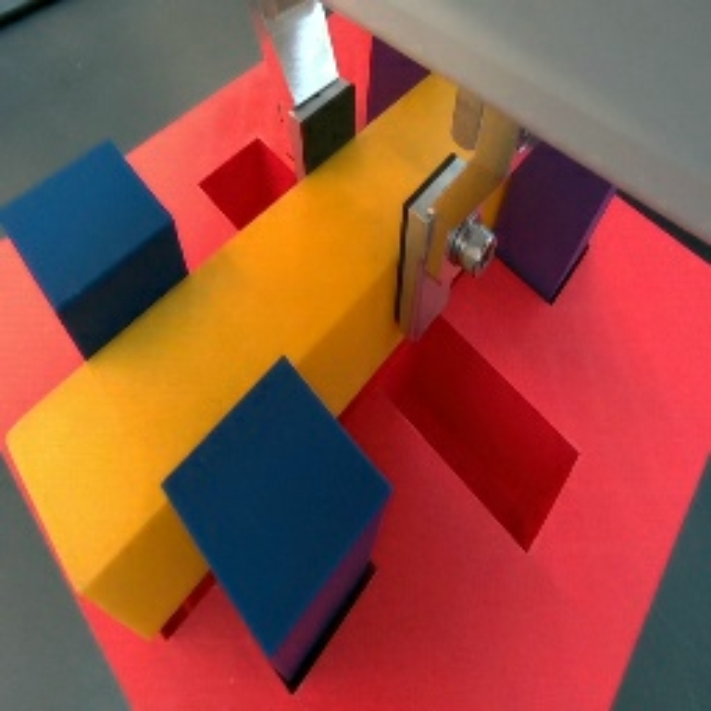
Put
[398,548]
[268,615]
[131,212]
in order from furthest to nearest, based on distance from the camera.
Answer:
[398,548], [131,212], [268,615]

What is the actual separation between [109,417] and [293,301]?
4.6 centimetres

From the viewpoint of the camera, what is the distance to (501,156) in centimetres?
10.0

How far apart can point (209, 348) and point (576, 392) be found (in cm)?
12.4

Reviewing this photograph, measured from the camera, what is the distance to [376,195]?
12.9 centimetres

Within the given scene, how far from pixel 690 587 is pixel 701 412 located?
6.9cm

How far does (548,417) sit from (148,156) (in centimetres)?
18.2

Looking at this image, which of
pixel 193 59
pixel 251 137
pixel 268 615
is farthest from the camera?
pixel 193 59

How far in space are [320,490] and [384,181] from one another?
8.1cm

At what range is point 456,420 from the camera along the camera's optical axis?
18.6 cm

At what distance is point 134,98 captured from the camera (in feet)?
0.942

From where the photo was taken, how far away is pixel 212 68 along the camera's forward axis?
0.304 metres

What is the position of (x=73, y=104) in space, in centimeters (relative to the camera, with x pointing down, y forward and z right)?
(-12.4, 28.2, -18.0)

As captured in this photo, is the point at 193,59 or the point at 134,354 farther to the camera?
the point at 193,59

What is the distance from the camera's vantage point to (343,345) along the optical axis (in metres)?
0.117

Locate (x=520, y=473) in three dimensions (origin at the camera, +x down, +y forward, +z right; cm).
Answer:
(3.5, 17.1, 6.9)

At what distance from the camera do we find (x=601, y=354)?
15.9 cm

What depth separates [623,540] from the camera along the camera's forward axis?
0.431 feet

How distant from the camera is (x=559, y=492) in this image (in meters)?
0.138

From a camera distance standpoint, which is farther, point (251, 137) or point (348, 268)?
point (251, 137)

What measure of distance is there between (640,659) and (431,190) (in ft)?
0.543

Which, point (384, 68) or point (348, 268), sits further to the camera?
point (384, 68)

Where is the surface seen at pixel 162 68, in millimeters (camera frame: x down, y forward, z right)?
(-151, 301, -130)
